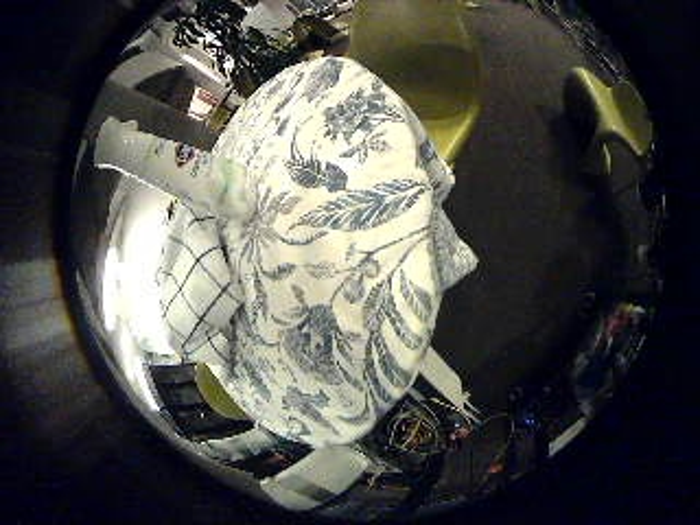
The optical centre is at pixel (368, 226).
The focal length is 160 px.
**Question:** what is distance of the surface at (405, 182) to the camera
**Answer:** 11.6 centimetres.

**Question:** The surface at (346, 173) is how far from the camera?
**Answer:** 14.0 centimetres.

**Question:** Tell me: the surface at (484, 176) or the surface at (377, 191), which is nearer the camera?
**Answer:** The surface at (377, 191).

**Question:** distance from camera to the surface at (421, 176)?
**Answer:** 11.5 centimetres.

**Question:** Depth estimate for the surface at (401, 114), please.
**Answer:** 13.2 centimetres.

